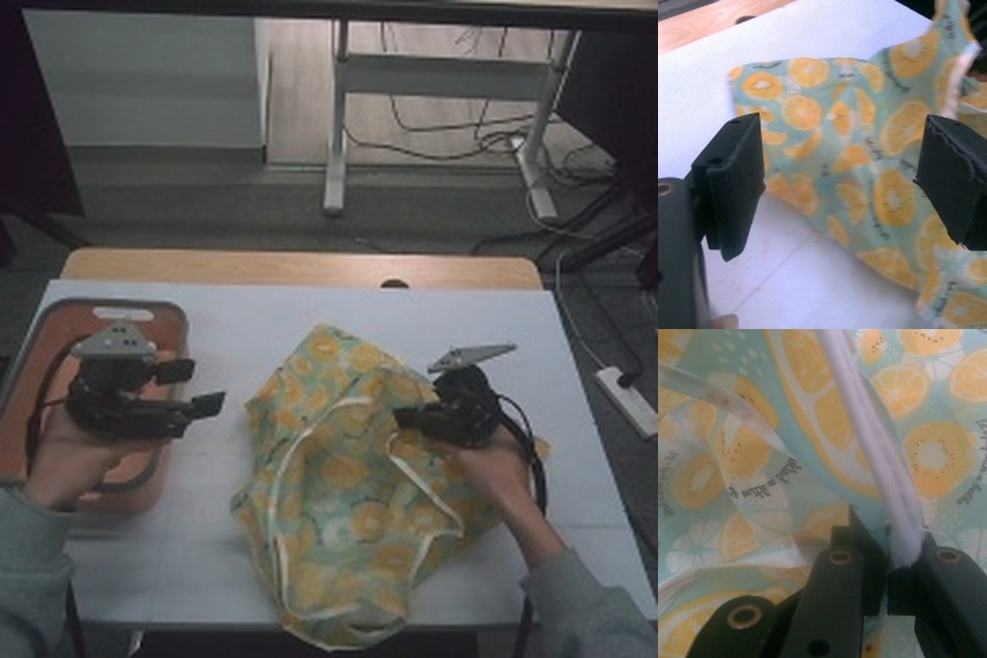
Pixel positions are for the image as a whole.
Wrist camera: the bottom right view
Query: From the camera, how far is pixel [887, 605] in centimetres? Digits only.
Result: 8.0
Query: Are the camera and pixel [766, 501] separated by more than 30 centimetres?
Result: No
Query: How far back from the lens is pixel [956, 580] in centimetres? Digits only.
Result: 6.3
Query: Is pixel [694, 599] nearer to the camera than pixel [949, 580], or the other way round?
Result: pixel [949, 580]
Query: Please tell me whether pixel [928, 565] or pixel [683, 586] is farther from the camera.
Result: pixel [683, 586]
